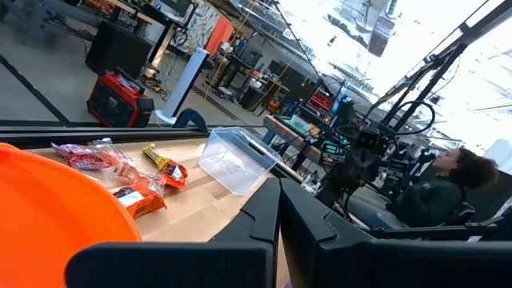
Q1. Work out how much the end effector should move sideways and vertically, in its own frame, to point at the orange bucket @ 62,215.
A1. left: 14 centimeters, down: 5 centimeters

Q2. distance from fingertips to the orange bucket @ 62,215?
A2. 16 centimeters

